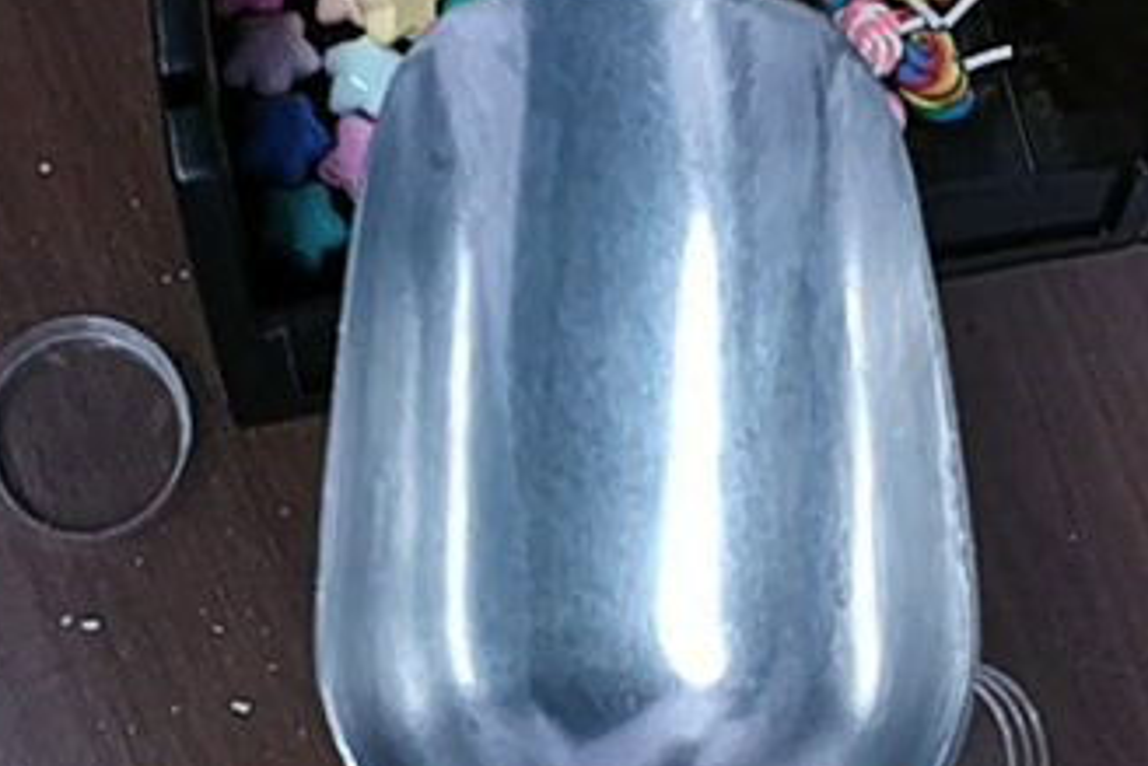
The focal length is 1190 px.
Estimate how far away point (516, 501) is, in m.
0.114
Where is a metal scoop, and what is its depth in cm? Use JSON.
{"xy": [645, 589], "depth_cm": 11.3}
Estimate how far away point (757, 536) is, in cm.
11.5
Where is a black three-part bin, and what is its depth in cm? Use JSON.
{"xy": [1135, 124], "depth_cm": 29.3}
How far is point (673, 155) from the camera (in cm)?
13.0
